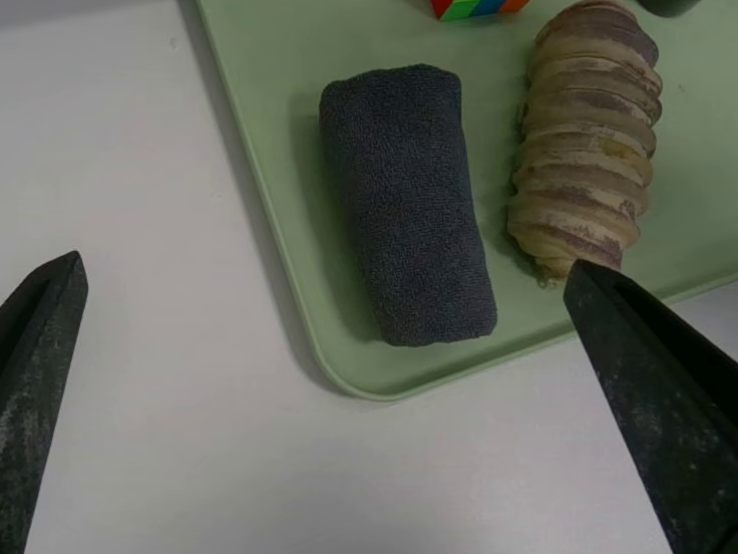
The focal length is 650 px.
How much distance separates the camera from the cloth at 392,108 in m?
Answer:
0.289
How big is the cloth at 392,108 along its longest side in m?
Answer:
0.124
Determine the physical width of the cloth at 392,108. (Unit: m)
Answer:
0.056
